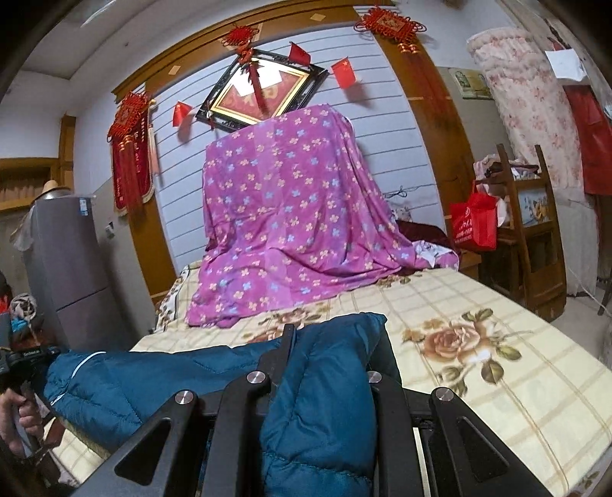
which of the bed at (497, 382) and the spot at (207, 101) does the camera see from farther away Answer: The spot at (207, 101) is deeper.
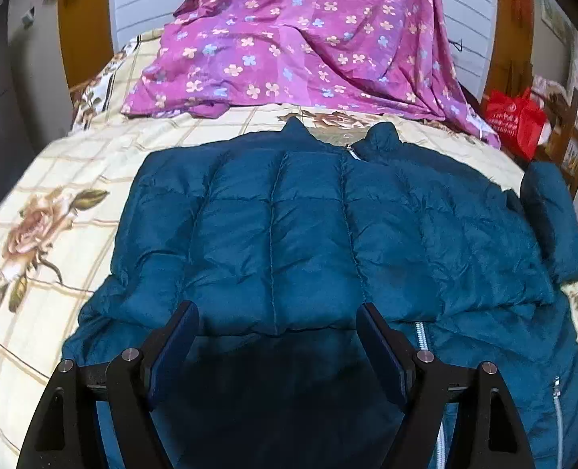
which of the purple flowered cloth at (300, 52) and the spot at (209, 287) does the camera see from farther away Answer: The purple flowered cloth at (300, 52) is deeper.
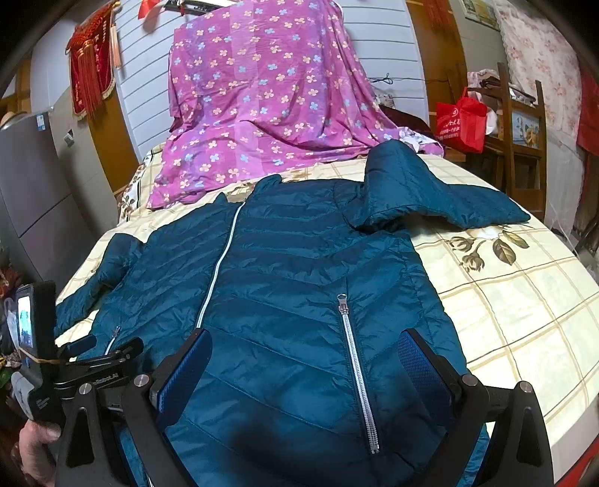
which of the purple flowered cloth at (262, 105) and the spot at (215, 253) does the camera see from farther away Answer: The purple flowered cloth at (262, 105) is deeper.
